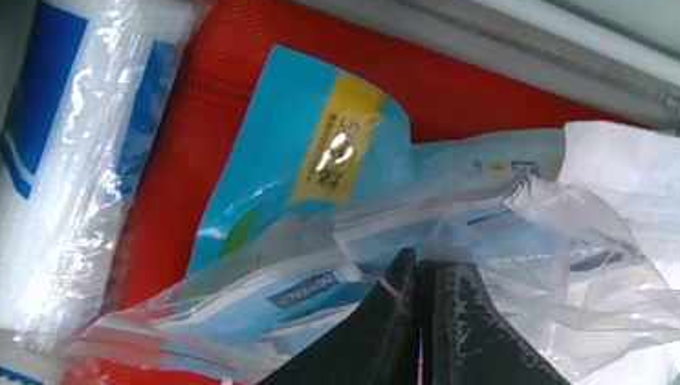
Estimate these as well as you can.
Is the spot at (87, 15) further away from the camera than the spot at (131, 274)? Write 1 for yes and 0 for no.
0
Is the spot at (495, 21) further away from the camera than the spot at (576, 246)? Write 1 for yes and 0 for no.
1
Is the spot at (526, 114) further away from the camera than the spot at (35, 114)? Write 1 for yes and 0 for no.
1
How far from the camera would you say the spot at (85, 176) is? (in metres)
0.181 metres.
